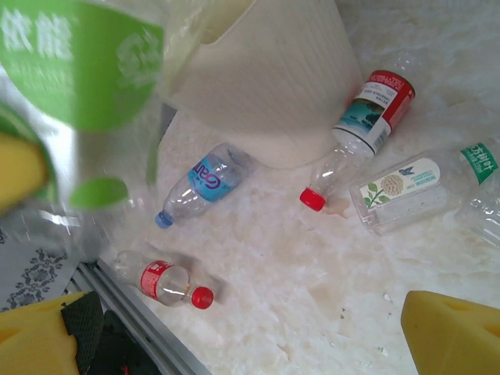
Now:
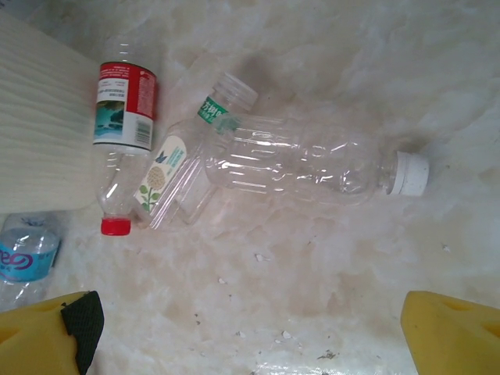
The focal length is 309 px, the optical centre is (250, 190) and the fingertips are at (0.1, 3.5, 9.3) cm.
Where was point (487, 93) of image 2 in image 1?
out of view
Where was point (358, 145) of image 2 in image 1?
out of view
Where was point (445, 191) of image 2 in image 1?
out of view
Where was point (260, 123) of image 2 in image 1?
out of view
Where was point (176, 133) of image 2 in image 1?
[435, 159]
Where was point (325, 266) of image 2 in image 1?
out of view
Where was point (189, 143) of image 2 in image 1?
[444, 173]
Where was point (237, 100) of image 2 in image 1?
out of view
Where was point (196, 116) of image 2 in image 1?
[459, 153]
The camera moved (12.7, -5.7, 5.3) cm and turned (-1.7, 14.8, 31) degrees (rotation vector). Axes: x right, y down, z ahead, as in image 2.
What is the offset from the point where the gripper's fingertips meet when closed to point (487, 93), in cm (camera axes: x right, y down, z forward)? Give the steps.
Match in image 1: out of view, so can't triangulate
Estimated depth ≈ 21.5 cm
Right of the camera ≈ 16.8 cm
Down from the camera ≈ -6.9 cm
From the fingertips = (right, down, depth) - fingertips = (16.8, -6.9, 21.5) - (0.1, 3.5, 9.3) = (16.7, -10.4, 12.2) cm
Would closing now pinch that exact spot? no
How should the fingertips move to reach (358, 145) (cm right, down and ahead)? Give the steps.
Match in image 1: out of view, so can't triangulate
Estimated depth ≈ 23.3 cm
Right of the camera = (x - centre x) * depth / focal length = (358 - 250) * 23.3 / 309 = 8.1 cm
Down from the camera = (y - centre y) * depth / focal length = (145 - 190) * 23.3 / 309 = -3.4 cm
From the fingertips = (right, down, depth) - fingertips = (8.1, -3.4, 23.3) - (0.1, 3.5, 9.3) = (8.0, -6.9, 14.0) cm
Would closing now pinch that exact spot? no
